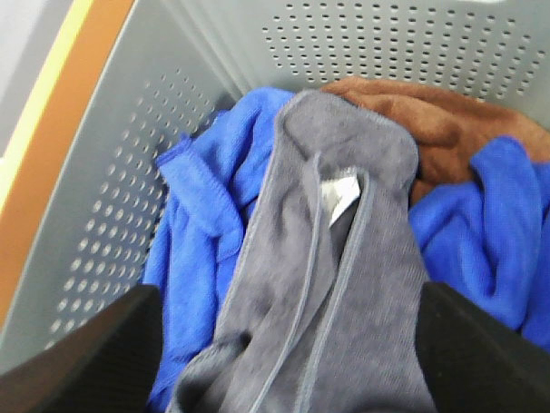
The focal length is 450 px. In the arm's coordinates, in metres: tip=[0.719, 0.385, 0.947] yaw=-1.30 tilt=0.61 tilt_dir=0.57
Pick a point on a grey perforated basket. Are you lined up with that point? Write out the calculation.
Grey perforated basket: at (136, 172)
Going straight down, the gripper lands at: (325, 307)
Gap right in the image ≈ -0.109 m
Gap up in the image ≈ 0.074 m
Image right, in the arm's axes = (cos(yaw), sin(yaw)) = (cos(-1.30), sin(-1.30)) = (0.267, -0.964)
Image up, in the arm's axes = (-sin(yaw), cos(yaw)) = (0.964, 0.267)
Move = gap right * image right + gap up * image up = -0.109 * (0.267, -0.964) + 0.074 * (0.964, 0.267) = (0.042, 0.125) m
New position = tip + move = (0.719, 0.385) + (0.042, 0.125) = (0.761, 0.510) m
Distance to move = sqrt(0.042^2 + 0.125^2) = 0.132 m
Lined up (within 0.02 m)? 0.132 >= 0.02, so no
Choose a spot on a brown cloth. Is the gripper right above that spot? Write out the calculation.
Brown cloth: at (436, 127)
Going straight down, the gripper lands at: (325, 307)
Gap right in the image ≈ 0.068 m
Gap up in the image ≈ 0.118 m
Image right, in the arm's axes = (cos(yaw), sin(yaw)) = (cos(-1.30), sin(-1.30)) = (0.267, -0.964)
Image up, in the arm's axes = (-sin(yaw), cos(yaw)) = (0.964, 0.267)
Move = gap right * image right + gap up * image up = 0.068 * (0.267, -0.964) + 0.118 * (0.964, 0.267) = (0.132, -0.034) m
New position = tip + move = (0.719, 0.385) + (0.132, -0.034) = (0.851, 0.351) m
Distance to move = sqrt(0.132^2 + (-0.034)^2) = 0.136 m
Lined up (within 0.02 m)? 0.136 >= 0.02, so no
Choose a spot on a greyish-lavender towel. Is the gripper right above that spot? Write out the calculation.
Greyish-lavender towel: at (327, 299)
Going straight down, the gripper lands at: (325, 307)
Gap right in the image ≈ 0.001 m
Gap up in the image ≈ 0.004 m
Image right, in the arm's axes = (cos(yaw), sin(yaw)) = (cos(-1.30), sin(-1.30)) = (0.267, -0.964)
Image up, in the arm's axes = (-sin(yaw), cos(yaw)) = (0.964, 0.267)
Move = gap right * image right + gap up * image up = 0.001 * (0.267, -0.964) + 0.004 * (0.964, 0.267) = (0.004, 0.000) m
New position = tip + move = (0.719, 0.385) + (0.004, 0.000) = (0.723, 0.385) m
Distance to move = sqrt(0.004^2 + 0.000^2) = 0.004 m
Lined up (within 0.02 m)? 0.004 < 0.02, so yes
